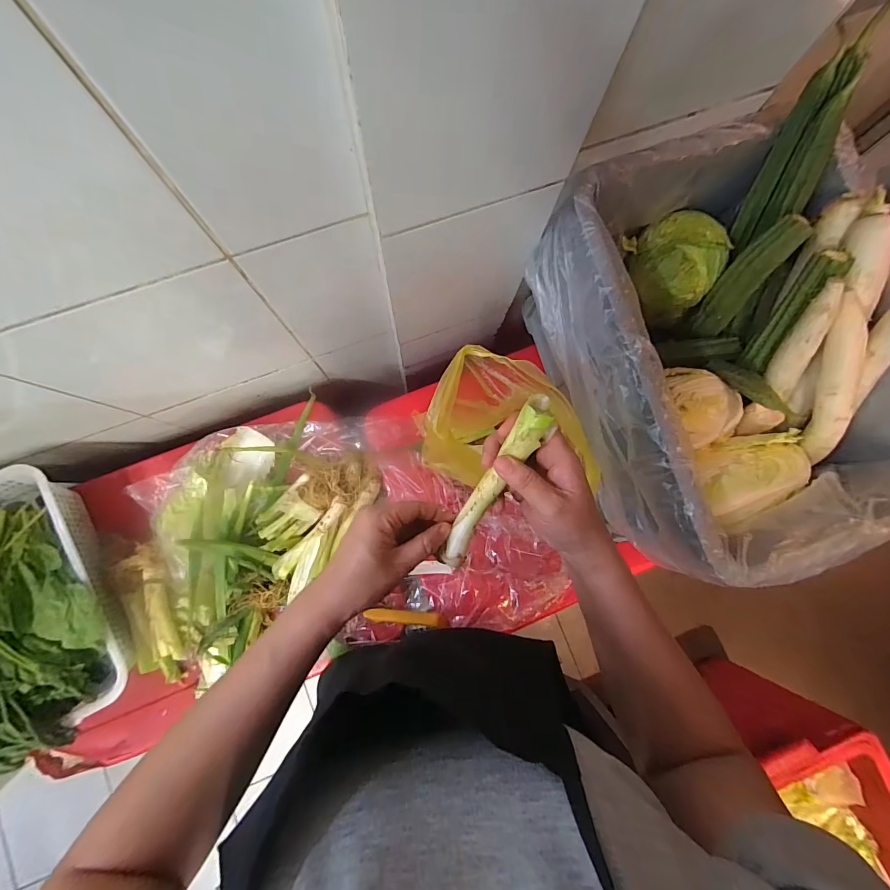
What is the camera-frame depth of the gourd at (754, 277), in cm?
57.4
